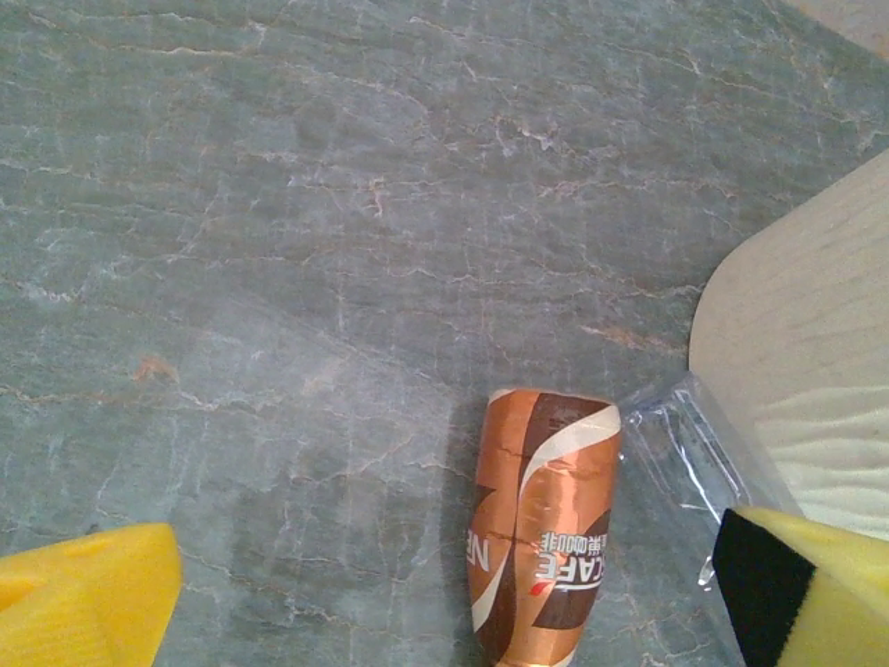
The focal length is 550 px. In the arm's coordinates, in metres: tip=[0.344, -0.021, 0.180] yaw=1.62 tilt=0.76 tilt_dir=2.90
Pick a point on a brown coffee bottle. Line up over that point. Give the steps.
Brown coffee bottle: at (546, 528)
Where the gripper would land: (351, 506)
Gap right in the image ≈ 0.071 m
Gap up in the image ≈ -0.008 m
Image right, in the arm's axes = (cos(yaw), sin(yaw)) = (cos(1.62), sin(1.62)) = (-0.049, 0.999)
Image up, in the arm's axes = (-sin(yaw), cos(yaw)) = (-0.999, -0.049)
Move = gap right · image right + gap up · image up = 0.071 · (-0.049, 0.999) + (-0.008) · (-0.999, -0.049) = (0.005, 0.071) m
Goal = tip + move = (0.344, -0.021) + (0.005, 0.071) = (0.349, 0.050) m
Length of the move = √(0.005² + 0.071²) = 0.071 m
Lined up already (within 0.02 m)? 0.071 ≥ 0.02, so no
